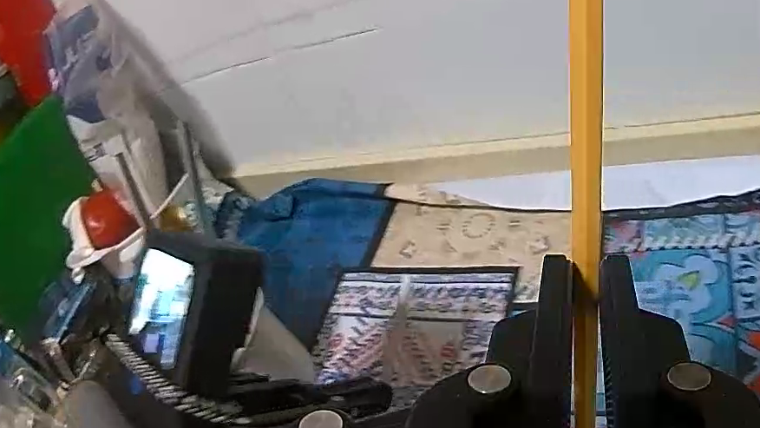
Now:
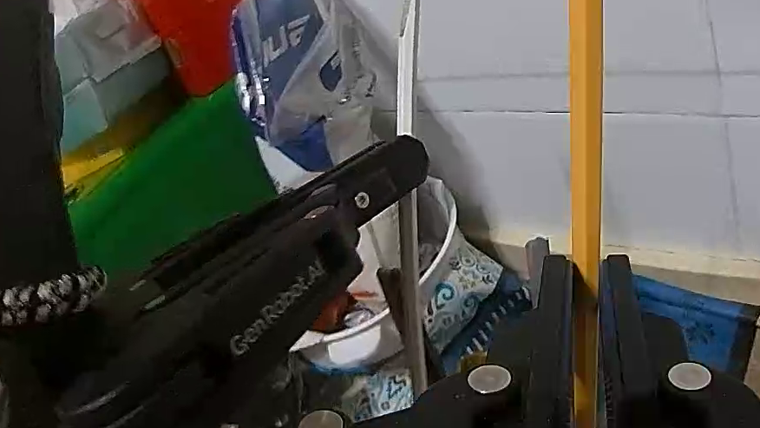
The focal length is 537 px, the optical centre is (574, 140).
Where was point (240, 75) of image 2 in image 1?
[53, 76]
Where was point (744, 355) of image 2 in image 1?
[385, 222]
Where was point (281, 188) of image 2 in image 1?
[80, 141]
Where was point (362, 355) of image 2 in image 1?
[132, 256]
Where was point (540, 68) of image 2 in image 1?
[221, 37]
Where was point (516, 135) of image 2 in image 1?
[223, 89]
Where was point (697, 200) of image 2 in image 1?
[331, 109]
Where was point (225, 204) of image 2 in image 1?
[57, 179]
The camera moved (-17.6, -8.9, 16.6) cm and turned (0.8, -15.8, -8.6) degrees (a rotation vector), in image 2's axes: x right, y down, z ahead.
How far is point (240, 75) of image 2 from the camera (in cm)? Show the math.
Match in image 1: (53, 76)
Lens distortion: too large to triangulate
Depth by eye: about 28.5 cm
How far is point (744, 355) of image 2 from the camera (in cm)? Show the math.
Match in image 1: (385, 222)
Lens distortion: too large to triangulate
Depth by eye: about 35.8 cm
